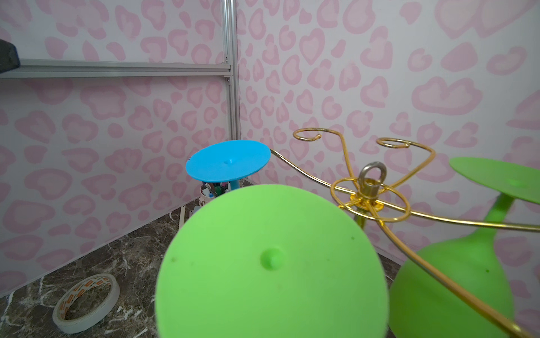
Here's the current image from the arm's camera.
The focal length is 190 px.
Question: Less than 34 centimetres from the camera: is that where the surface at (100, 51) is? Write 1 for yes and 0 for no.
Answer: 0

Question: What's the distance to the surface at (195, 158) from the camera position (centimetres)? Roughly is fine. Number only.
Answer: 17

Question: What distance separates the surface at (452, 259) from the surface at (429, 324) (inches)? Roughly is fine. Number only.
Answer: 2

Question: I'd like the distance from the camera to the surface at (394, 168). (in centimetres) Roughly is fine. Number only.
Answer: 45

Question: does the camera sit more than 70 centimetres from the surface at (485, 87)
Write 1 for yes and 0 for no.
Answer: 0

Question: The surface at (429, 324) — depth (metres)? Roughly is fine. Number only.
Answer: 0.15

